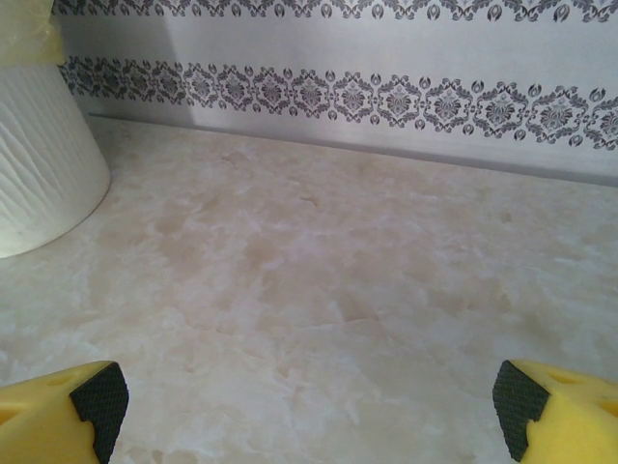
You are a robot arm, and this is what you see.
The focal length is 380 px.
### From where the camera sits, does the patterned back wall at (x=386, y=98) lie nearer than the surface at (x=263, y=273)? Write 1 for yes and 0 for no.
0

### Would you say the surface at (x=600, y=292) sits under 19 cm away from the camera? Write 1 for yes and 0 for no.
0

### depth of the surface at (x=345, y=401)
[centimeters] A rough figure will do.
31 cm.

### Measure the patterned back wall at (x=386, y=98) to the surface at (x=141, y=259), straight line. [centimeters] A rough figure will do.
36 cm.

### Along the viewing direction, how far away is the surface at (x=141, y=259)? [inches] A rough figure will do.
17 in.

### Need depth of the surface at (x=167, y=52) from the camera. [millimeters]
554 mm.

